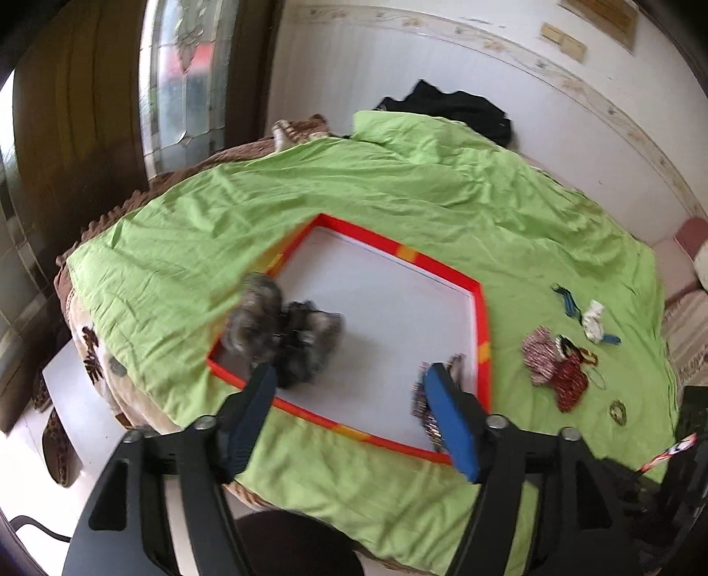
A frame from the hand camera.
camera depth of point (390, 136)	63.9 cm
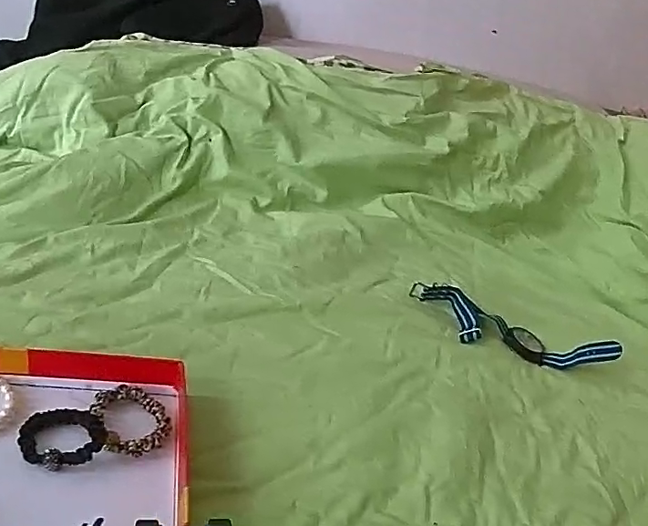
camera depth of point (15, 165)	59.8 cm
